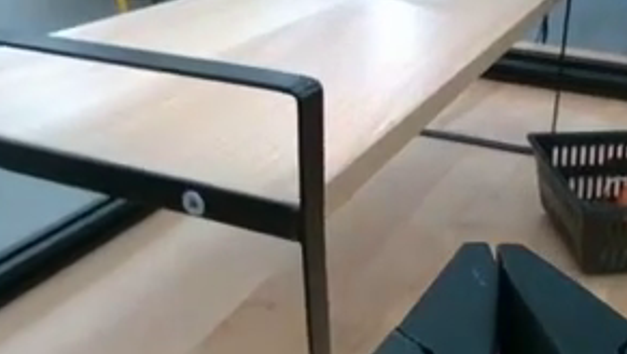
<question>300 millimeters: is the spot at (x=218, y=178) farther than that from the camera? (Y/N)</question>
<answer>N</answer>
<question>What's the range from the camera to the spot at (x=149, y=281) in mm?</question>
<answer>426 millimeters</answer>
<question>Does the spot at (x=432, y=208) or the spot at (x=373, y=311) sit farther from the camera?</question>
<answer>The spot at (x=432, y=208)</answer>
